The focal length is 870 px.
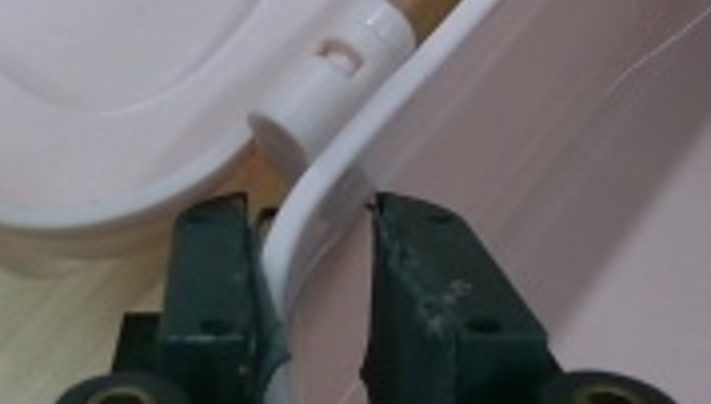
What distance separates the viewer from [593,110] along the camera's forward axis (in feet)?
0.793

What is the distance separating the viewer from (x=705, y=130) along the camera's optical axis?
9.60 inches

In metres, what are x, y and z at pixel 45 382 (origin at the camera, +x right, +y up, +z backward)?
(-0.077, -0.044, -0.205)

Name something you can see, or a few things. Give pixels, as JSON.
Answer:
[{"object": "white hinge", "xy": [329, 70]}]

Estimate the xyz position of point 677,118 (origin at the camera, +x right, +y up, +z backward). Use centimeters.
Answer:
(8.5, 2.2, -24.5)

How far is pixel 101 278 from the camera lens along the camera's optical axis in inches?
8.54

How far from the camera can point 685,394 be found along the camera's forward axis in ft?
0.700

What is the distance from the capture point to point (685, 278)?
0.742 feet

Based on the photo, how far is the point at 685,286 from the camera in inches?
8.87

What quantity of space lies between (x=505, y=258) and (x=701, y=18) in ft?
0.315

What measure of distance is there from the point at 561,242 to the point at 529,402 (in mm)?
154

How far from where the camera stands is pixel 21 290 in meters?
0.215

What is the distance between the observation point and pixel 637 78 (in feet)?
0.815

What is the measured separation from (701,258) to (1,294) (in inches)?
6.98
